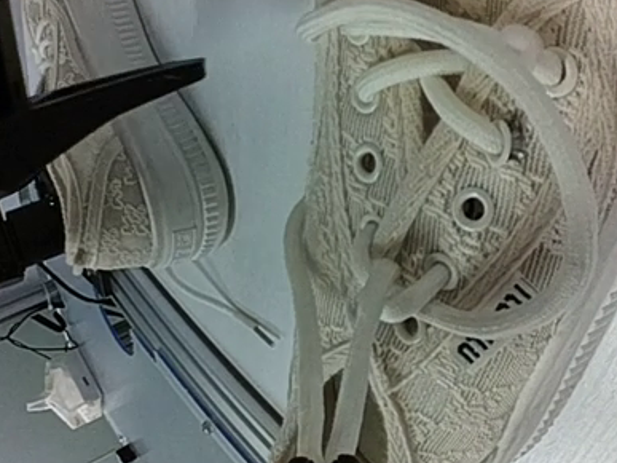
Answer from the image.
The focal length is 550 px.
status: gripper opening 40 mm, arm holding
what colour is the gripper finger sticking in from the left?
Black
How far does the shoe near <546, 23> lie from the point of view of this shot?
The distance from the camera to the shoe near <546, 23> is 8.4 centimeters.
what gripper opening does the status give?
40 mm
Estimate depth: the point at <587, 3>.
The point at <587, 3> sits 7.8 centimeters from the camera.
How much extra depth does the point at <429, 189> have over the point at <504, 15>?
The difference in camera distance, the point at <429, 189> minus the point at <504, 15>, is 2.1 centimeters.
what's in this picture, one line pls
A close-up wrist-camera view of a pair of lace-up shoes on a pale surface, with black gripper parts at the left edge.
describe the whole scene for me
A cream textured shoe with thick laces and metal-rimmed eyelets fills the right side, close to the camera. Another similar shoe sits at the upper left on a pale surface, with a black gripper part in front of it. Below, there's the edge of a metal frame, and some cables and a white object lie beyond it.
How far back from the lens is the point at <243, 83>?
The camera's distance to the point at <243, 83> comes out to 24.7 centimeters.
